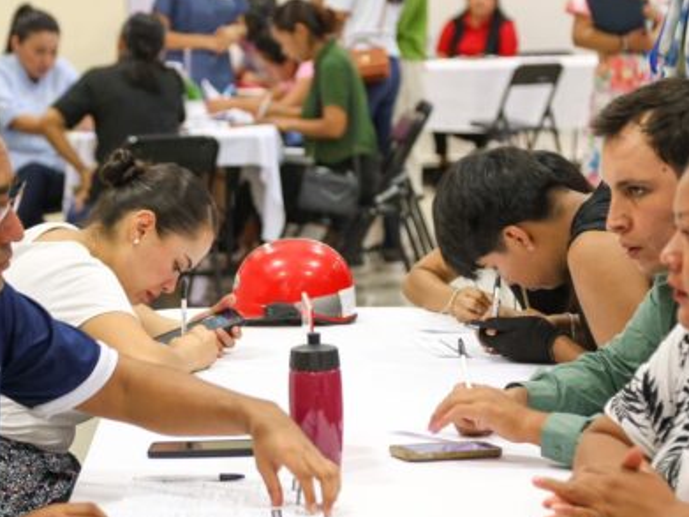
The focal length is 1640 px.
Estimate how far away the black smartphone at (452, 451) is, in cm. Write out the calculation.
Edges: (389, 453), (500, 448)
True size across the line of sight: about 15.7 cm
Size in the image = sqrt((500 - 389)^2 + (453 - 448)^2) = 111 px
Depth = focal length * true size / size in the image = 1640 * 15.7 / 111 = 232.0 cm
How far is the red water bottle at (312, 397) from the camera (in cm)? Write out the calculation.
Edges: (315, 332), (315, 447)
True size across the line of sight: about 15.9 cm
Size in the image = 447 - 332 = 115 px
Depth = focal length * true size / size in the image = 1640 * 15.9 / 115 = 226.7 cm
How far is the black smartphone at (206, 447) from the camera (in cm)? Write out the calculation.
Edges: (147, 451), (252, 447)
True size across the line of sight: about 15.4 cm
Size in the image = sqrt((252 - 147)^2 + (451 - 447)^2) = 105 px
Depth = focal length * true size / size in the image = 1640 * 15.4 / 105 = 240.5 cm
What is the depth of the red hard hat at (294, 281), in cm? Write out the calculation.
Edges: (232, 287), (355, 287)
True size across the line of sight: about 27.6 cm
Size in the image = 355 - 232 = 123 px
Depth = focal length * true size / size in the image = 1640 * 27.6 / 123 = 368.0 cm
